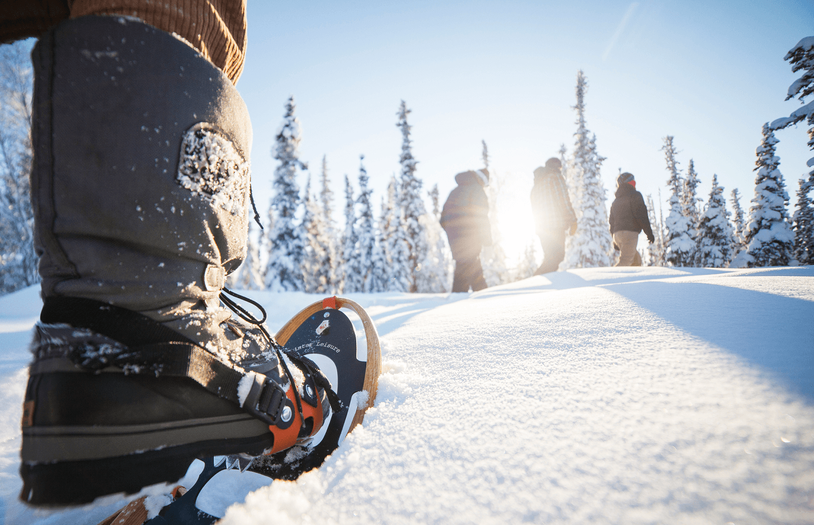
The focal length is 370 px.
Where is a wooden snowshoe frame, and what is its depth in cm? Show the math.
Position in the image: (369, 336)
Edges: (312, 304), (377, 389)
Span in the image = √((377 - 312)² + (389 - 304)²) = 107 px
Physical span ≈ 14.1 cm
Depth = focal length · physical span / span in the image = 370 · 14.1 / 107 = 48.8 cm
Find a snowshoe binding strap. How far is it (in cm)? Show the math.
Position in the image: (174, 358)
Edges: (42, 309), (333, 402)
Span in the image = √((333 - 42)² + (402 - 309)²) = 305 px
Physical span ≈ 25.2 cm
Depth = focal length · physical span / span in the image = 370 · 25.2 / 305 = 30.6 cm
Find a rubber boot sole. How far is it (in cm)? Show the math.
Position in the image: (122, 470)
Edges: (20, 495), (268, 441)
Span in the image = √((268 - 20)² + (495 - 441)²) = 254 px
Physical span ≈ 18.9 cm
Depth = focal length · physical span / span in the image = 370 · 18.9 / 254 = 27.5 cm
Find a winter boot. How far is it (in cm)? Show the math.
Position in the image: (144, 271)
Edges: (125, 20), (160, 480)
Span in the image = √((160 - 125)² + (480 - 20)²) = 461 px
Physical span ≈ 37.4 cm
Depth = focal length · physical span / span in the image = 370 · 37.4 / 461 = 30.0 cm
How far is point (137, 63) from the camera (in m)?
0.298
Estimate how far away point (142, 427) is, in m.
0.287
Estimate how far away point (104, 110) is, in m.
0.286
